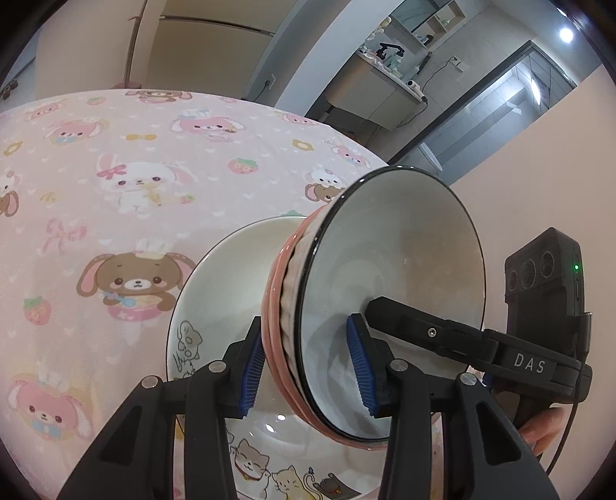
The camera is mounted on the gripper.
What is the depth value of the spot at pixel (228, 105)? 10.5 inches
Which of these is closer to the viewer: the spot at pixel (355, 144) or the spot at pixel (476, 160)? the spot at pixel (355, 144)
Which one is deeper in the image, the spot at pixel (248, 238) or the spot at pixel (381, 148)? the spot at pixel (381, 148)
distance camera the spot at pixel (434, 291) 5.4 inches
